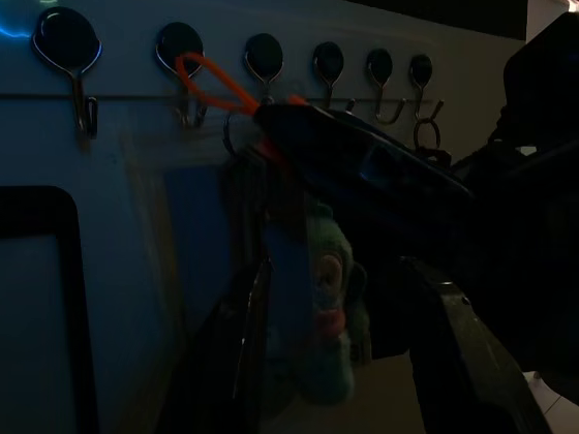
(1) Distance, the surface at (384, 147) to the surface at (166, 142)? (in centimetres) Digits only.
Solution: 9.9
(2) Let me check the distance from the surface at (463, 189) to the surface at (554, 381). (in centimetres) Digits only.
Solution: 8.3
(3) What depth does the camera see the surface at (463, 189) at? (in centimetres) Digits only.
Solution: 12.4
